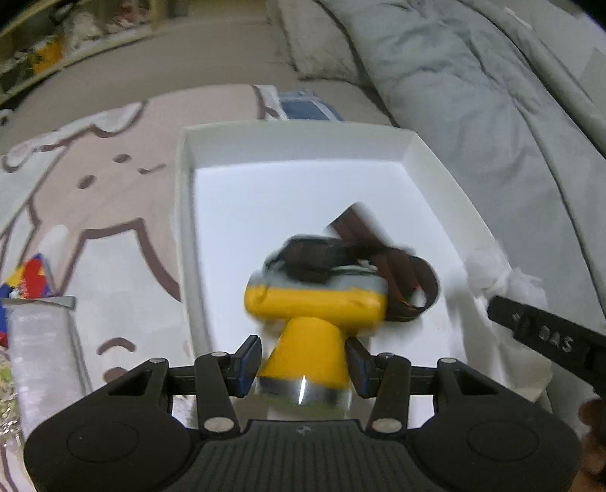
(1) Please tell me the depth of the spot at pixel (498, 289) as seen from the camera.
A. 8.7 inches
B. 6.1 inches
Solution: B
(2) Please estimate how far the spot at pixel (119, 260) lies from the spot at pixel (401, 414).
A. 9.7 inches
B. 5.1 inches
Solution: A
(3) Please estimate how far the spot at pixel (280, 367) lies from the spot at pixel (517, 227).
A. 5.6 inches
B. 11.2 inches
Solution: B
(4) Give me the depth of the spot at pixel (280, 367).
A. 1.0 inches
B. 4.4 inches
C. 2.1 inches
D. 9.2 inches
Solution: B
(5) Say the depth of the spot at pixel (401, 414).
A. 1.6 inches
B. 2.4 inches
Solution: B
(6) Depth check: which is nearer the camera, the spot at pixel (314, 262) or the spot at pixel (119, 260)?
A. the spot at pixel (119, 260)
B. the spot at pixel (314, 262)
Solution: B
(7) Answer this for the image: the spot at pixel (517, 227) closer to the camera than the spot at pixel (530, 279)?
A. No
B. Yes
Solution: A
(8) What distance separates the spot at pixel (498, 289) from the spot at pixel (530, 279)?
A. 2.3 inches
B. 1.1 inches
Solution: B
